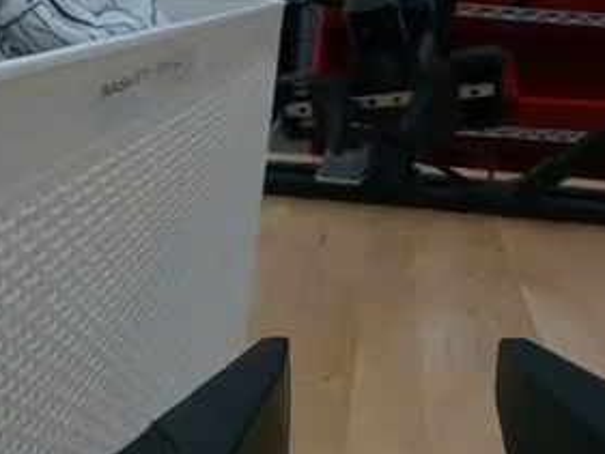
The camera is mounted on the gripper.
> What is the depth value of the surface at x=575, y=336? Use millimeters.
Roughly 484 mm.
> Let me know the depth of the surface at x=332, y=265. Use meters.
Roughly 0.579 m.
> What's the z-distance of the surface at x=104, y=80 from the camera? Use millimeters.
Roughly 161 mm.
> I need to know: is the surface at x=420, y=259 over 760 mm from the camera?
No.
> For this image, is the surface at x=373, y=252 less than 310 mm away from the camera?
No.
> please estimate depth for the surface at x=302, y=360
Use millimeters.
Roughly 434 mm.
